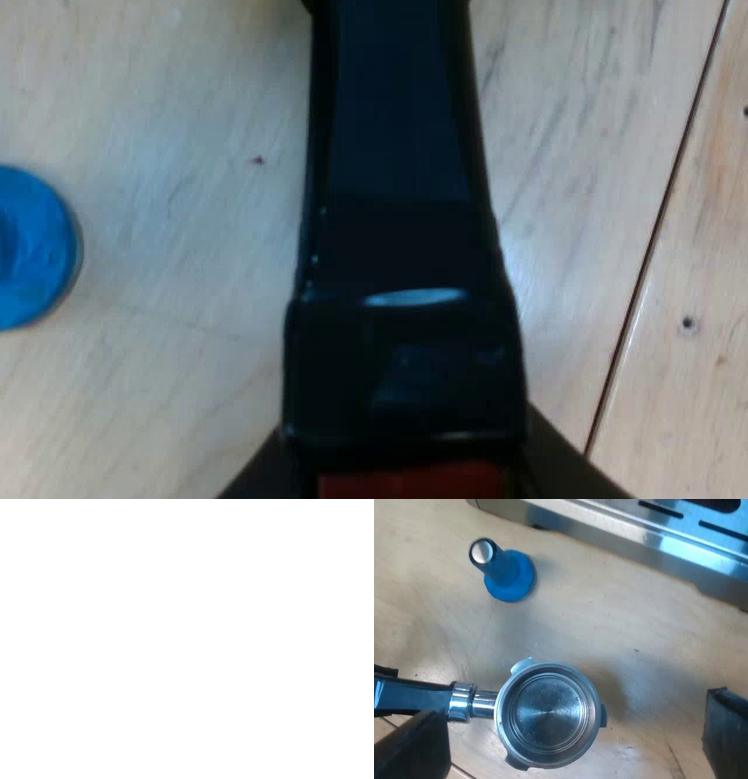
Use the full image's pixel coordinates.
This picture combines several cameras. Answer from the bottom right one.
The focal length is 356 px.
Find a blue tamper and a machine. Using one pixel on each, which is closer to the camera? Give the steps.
Blue tamper: pixel (505, 571), depth ≈ 31.4 cm
Machine: pixel (637, 534), depth ≈ 28.0 cm
Compare the depths: 28.0 < 31.4
Closer to the camera: machine
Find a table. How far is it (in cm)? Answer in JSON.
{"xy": [637, 633], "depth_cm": 32.5}
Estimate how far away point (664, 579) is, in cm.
32.6
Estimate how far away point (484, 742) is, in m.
0.342
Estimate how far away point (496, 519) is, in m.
0.370
